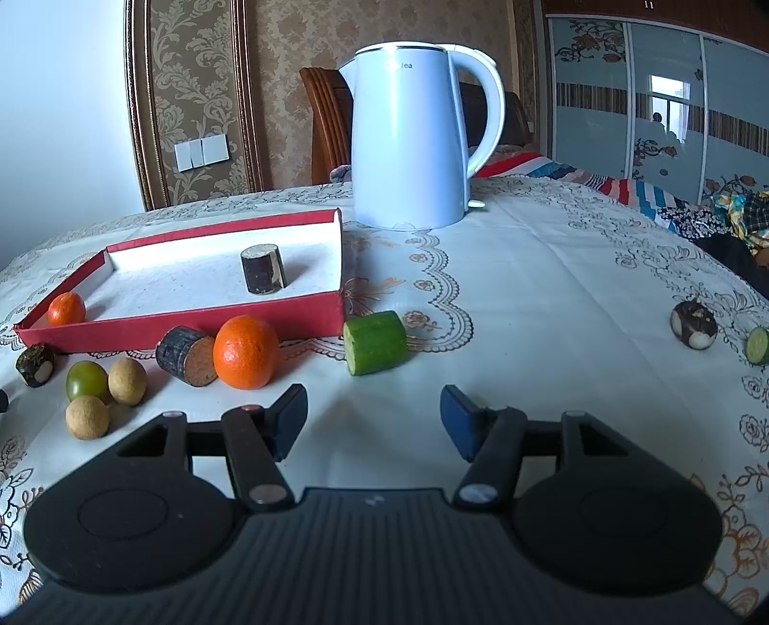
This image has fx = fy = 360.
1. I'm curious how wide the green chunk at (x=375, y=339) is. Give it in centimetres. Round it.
4 cm
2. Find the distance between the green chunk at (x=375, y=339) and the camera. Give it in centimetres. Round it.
20 cm
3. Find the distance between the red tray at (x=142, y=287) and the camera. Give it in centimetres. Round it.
34 cm
